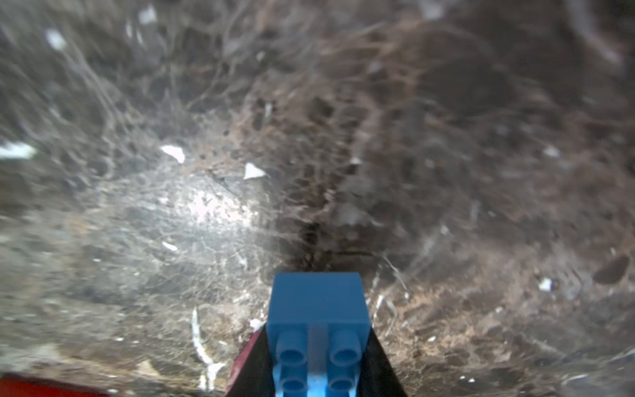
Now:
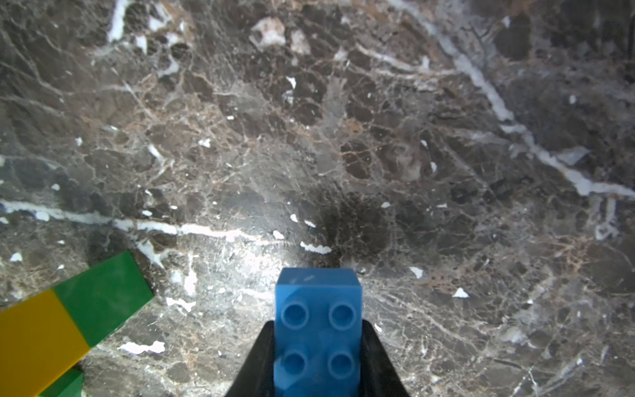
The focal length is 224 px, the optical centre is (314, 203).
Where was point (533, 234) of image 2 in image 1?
[324, 37]
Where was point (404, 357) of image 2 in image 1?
[223, 273]
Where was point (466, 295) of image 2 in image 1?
[263, 172]
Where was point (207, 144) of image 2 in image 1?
out of view
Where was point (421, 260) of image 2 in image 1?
[172, 131]
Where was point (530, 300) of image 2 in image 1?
[356, 157]
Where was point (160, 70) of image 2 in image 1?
out of view
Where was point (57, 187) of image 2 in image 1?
out of view
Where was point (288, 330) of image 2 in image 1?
moved
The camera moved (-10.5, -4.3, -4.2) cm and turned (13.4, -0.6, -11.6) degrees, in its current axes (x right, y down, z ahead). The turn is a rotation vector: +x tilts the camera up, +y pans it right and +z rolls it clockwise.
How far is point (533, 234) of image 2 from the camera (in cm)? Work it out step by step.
Same point in image 1: (324, 37)
Lens distortion: small, but non-square pixels can throw off triangulation
Depth by eye ≈ 11.8 cm
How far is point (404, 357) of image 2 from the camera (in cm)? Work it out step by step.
Same point in image 1: (223, 273)
Lens distortion: small, but non-square pixels can throw off triangulation
Depth by eye ≈ 13.8 cm
